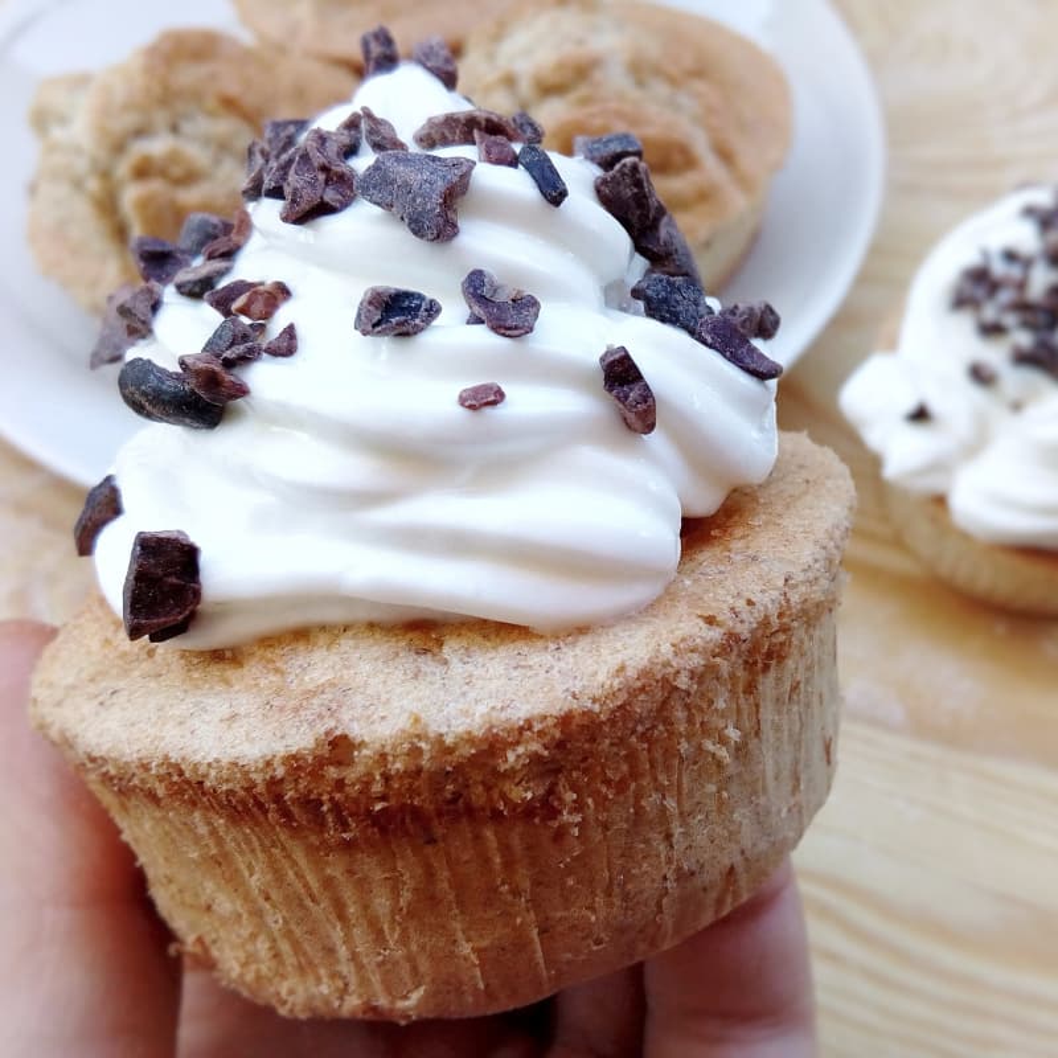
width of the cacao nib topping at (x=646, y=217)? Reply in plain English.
The width of the cacao nib topping at (x=646, y=217) is 0.4 cm.
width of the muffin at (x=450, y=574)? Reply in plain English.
The width of the muffin at (x=450, y=574) is 6.3 cm.
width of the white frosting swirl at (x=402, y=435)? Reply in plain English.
The width of the white frosting swirl at (x=402, y=435) is 5.5 cm.
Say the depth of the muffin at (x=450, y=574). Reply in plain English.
The muffin at (x=450, y=574) appears at a camera distance of 14.5 cm.
